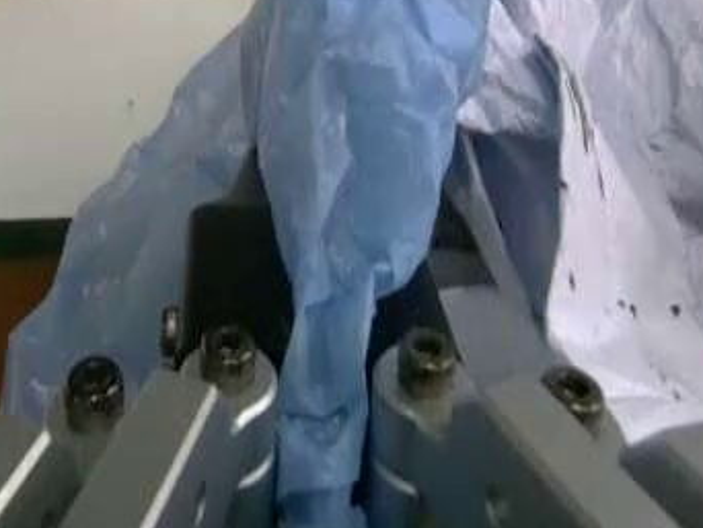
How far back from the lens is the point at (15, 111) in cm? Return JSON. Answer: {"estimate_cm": 20.9}
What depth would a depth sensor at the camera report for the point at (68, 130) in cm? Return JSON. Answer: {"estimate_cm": 21.9}
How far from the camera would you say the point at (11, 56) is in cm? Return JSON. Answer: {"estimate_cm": 21.6}
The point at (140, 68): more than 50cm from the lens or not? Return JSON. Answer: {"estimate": false}
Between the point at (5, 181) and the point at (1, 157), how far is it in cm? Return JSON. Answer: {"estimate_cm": 0.7}
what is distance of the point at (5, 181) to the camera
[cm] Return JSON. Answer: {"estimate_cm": 19.8}
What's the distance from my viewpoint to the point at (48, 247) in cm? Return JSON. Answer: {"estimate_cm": 20.5}
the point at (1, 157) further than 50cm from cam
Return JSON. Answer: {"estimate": false}
